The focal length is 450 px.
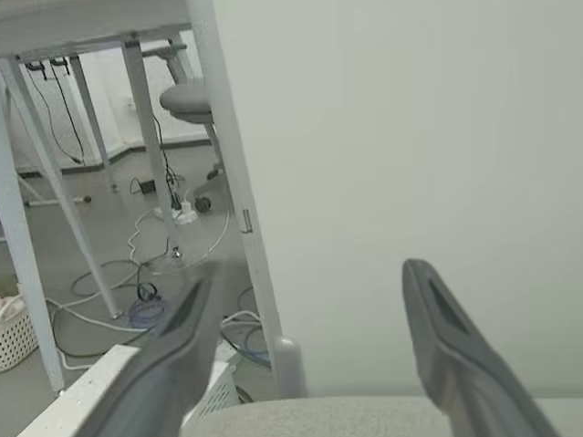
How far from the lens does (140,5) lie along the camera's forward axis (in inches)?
24.92

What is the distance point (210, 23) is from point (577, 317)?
551 mm

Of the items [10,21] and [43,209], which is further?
[43,209]

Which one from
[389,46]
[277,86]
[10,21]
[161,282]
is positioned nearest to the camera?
[389,46]

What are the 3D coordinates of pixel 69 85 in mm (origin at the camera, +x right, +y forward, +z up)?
(-1105, 2254, 665)

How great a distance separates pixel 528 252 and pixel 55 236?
1.89 m

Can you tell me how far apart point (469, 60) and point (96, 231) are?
1.76 metres

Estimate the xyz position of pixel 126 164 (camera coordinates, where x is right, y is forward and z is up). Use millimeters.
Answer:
(-1029, 2804, 336)

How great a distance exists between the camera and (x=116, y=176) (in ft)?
8.44

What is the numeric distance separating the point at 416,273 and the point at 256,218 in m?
0.48

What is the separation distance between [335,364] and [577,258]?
0.35 meters

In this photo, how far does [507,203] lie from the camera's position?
0.49m

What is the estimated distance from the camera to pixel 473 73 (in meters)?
0.45

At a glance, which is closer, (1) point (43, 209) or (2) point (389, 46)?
(2) point (389, 46)

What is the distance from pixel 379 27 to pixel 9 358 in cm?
112.7

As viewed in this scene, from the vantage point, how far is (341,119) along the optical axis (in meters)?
0.50

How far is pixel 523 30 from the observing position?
0.42 metres

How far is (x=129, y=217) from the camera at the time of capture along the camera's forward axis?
195.8 cm

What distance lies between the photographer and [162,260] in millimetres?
1528

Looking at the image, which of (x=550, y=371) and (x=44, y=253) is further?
(x=44, y=253)

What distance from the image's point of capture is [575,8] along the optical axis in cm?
40.4

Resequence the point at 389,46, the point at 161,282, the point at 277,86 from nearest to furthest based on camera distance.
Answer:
the point at 389,46 < the point at 277,86 < the point at 161,282

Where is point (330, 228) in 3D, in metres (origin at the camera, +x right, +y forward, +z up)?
(0.049, 0.558, -0.013)
